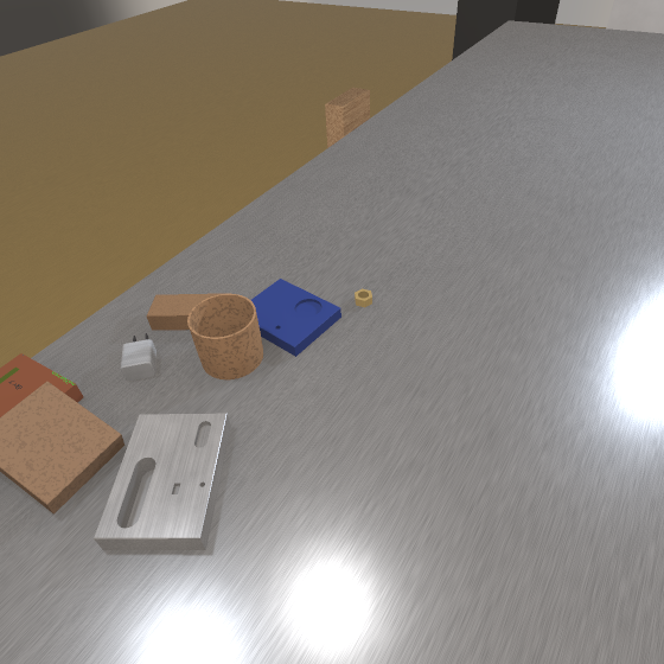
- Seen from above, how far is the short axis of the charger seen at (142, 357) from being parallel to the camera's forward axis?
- About 77 degrees.
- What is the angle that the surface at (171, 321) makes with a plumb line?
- About 1 degree.
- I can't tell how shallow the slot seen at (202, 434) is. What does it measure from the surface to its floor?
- About 0.006m.
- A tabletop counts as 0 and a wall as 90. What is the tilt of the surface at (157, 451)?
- About 0 degrees.
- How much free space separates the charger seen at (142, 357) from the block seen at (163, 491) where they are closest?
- About 0.063m.
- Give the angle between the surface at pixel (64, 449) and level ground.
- About 14 degrees.
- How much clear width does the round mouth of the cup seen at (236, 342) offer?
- About 0.062m.
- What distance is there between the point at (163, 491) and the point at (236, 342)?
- About 0.146m.
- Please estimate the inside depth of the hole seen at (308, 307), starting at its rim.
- About 0.004m.
